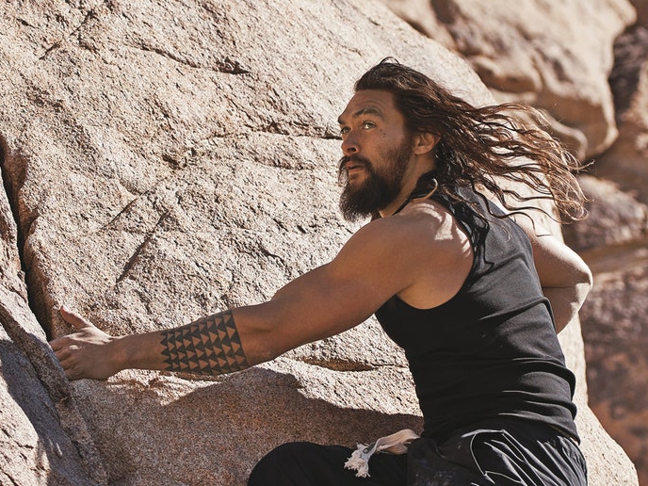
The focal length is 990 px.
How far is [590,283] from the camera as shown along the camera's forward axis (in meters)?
3.57

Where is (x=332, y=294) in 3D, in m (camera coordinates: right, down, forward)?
(0.02, 0.14, 2.79)

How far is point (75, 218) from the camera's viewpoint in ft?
11.3

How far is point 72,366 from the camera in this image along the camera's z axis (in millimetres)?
3021

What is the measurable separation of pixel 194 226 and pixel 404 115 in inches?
33.3

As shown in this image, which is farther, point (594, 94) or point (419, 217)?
point (594, 94)

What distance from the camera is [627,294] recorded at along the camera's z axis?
8.99m

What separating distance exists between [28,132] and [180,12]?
35.6 inches

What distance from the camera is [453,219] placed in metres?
2.90

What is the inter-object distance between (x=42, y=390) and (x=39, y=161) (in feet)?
3.00

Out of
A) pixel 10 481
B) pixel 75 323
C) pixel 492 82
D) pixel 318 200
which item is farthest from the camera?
pixel 492 82

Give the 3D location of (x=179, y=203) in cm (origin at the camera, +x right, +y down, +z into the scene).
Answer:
(-52, -14, 358)

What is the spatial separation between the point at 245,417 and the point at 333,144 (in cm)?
135

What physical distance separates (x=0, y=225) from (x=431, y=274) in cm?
149

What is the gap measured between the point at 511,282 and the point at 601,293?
6.49 m

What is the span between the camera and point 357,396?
335cm

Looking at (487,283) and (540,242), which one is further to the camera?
(540,242)

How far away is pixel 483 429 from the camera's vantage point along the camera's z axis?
2697mm

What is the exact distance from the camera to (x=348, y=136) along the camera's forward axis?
11.0ft

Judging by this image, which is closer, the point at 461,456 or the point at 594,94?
the point at 461,456

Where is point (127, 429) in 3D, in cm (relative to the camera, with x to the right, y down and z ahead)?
(-60, 57, 305)

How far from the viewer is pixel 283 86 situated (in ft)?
13.5

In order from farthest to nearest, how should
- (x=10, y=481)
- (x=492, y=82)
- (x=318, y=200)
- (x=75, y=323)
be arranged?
(x=492, y=82), (x=318, y=200), (x=75, y=323), (x=10, y=481)
